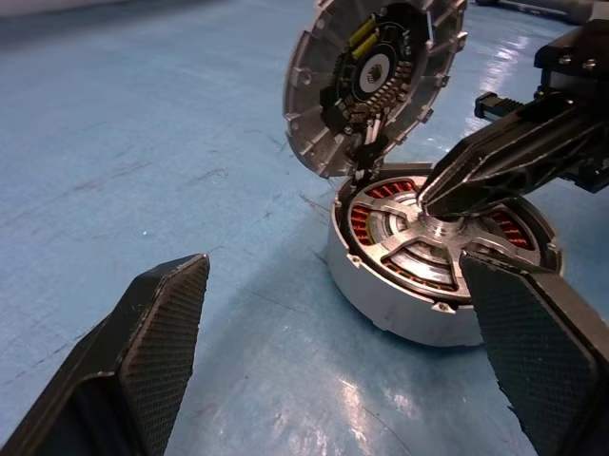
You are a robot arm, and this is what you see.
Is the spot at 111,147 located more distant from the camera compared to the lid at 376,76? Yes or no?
Yes.
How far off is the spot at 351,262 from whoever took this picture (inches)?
Approx. 5.6 in.
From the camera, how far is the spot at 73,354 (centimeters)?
Approx. 6.3 cm.
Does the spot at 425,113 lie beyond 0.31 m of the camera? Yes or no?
No.
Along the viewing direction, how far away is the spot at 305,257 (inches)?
Approx. 7.1 in.
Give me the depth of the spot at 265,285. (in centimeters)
Approx. 16.5 cm.
